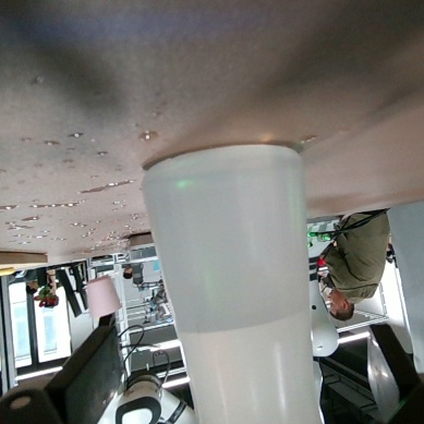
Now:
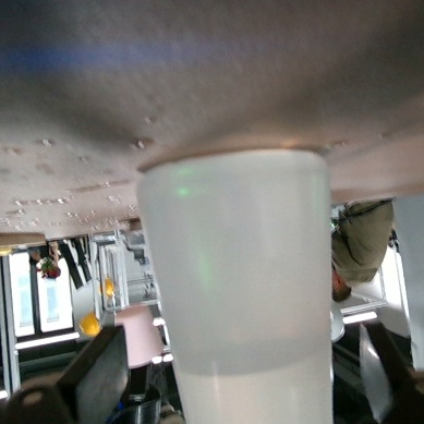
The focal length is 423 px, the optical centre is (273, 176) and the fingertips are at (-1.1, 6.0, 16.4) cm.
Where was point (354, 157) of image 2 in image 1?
[327, 155]
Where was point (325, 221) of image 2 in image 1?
[301, 213]
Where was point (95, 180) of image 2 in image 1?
[105, 179]
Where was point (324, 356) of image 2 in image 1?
[303, 320]
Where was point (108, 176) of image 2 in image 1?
[118, 173]
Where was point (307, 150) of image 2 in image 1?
[283, 145]
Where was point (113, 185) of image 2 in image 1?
[121, 186]
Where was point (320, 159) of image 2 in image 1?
[295, 153]
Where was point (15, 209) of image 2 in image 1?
[30, 217]
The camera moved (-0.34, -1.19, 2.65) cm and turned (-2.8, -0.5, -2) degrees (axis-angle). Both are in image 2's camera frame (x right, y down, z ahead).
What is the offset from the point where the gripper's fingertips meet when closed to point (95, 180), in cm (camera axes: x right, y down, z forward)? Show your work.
In image 1: (105, 179)
Lens distortion: small
Without the rotation = (105, 179) rotated by (2.8, 0.5, 2) degrees = (109, 153)
Parallax in y = 153 - 180 = -27 px
Pixels from centre = 153 - 176 = -23 px
Depth = (focal length * move down - pixels from centre * move ahead) / parallax = (423 * (-1.19) - (-23) * 2.65) / (-27) = (-503.37 - (-60.95)) / (-27) = -442.42 / (-27) = 16.4 cm
Right of the camera = (x - centre x) * depth / focal length = (95 - 273) * 16.4 / 423 = -6.9 cm
Down from the camera = (y - centre y) * depth / focal length = (180 - 176) * 16.4 / 423 = 0.2 cm
From the fingertips = (right, down, depth) - fingertips = (-6.9, 0.2, 16.4) - (-1.1, 6.0, 16.4) = (-5.8, -5.8, 0.0) cm
Is that point where the fingertips would close? no
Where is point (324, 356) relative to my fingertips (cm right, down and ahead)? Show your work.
In image 1: (303, 320)
Lens distortion: small
Without the rotation = (303, 320) rotated by (2.8, 0.5, 2) degrees = (302, 298)
Parallax in y = 298 - 356 = -58 px
Pixels from centre = 298 - 176 = 122 px
Depth = (focal length * move down - pixels from centre * move ahead) / parallax = (423 * (-1.19) - 122 * 2.65) / (-58) = (-503.37 - 323.3) / (-58) = -826.67 / (-58) = 14.3 cm
Right of the camera = (x - centre x) * depth / focal length = (324 - 273) * 14.3 / 423 = 1.7 cm
Down from the camera = (y - centre y) * depth / focal length = (356 - 176) * 14.3 / 423 = 6.1 cm
From the fingertips = (right, down, depth) - fingertips = (1.7, 6.1, 14.3) - (-1.1, 6.0, 16.4) = (2.8, 0.1, -2.1) cm
Is that point where the fingertips would close? maybe
